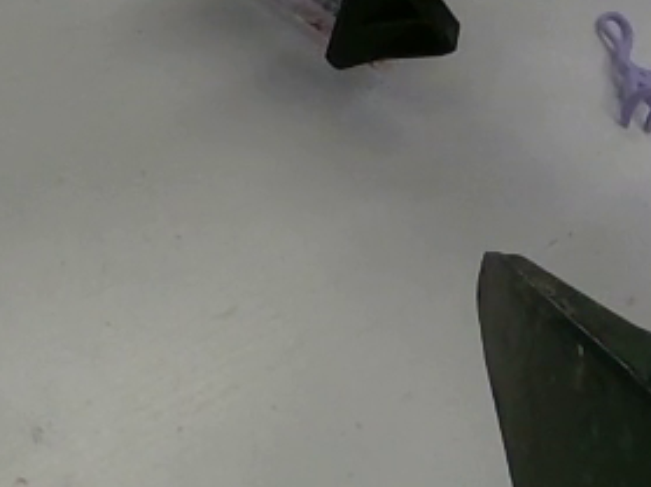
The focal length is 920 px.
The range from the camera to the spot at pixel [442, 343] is 467 millimeters.
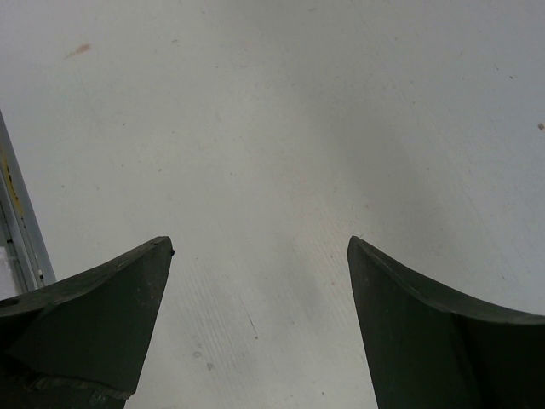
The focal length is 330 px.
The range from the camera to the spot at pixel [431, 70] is 329 millimeters.
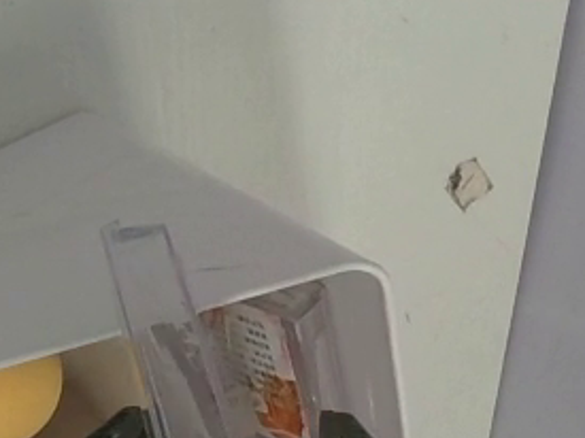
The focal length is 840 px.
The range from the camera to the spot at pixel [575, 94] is 407 millimeters.
